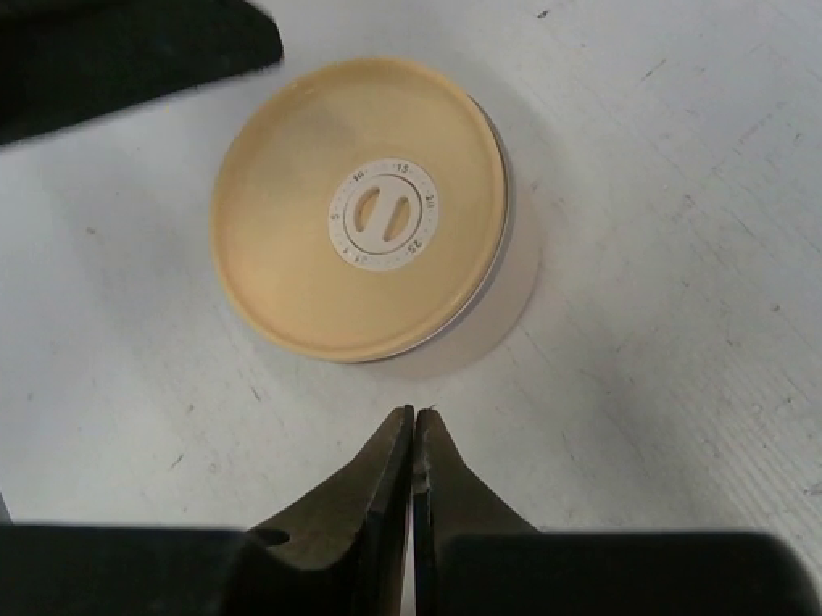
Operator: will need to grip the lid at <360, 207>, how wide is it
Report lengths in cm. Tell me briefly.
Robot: It measures about 11.3 centimeters.
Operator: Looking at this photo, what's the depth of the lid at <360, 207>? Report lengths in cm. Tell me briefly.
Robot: About 23.3 centimeters from the camera.
